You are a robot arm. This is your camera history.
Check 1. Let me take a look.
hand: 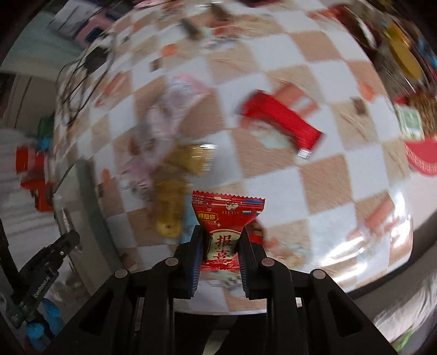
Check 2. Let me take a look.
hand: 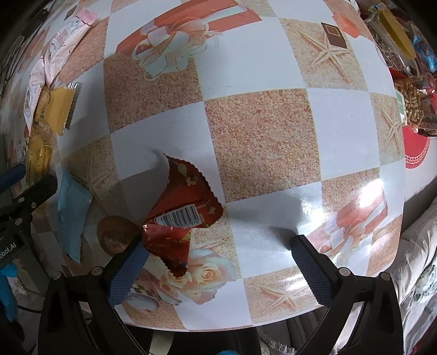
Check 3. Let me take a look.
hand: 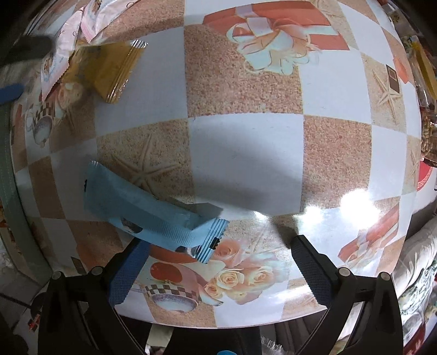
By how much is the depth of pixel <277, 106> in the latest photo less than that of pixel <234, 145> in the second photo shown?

28 millimeters

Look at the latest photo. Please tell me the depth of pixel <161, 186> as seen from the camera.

about 101 millimeters

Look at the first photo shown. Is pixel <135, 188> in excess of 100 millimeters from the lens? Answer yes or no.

yes

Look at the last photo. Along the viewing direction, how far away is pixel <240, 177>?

about 99 millimeters

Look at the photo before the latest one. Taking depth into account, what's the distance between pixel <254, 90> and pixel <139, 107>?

about 85 millimeters

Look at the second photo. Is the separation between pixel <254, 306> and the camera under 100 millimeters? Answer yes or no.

no

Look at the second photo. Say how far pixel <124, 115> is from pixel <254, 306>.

about 224 millimeters

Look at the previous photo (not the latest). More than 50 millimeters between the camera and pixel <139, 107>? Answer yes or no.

yes

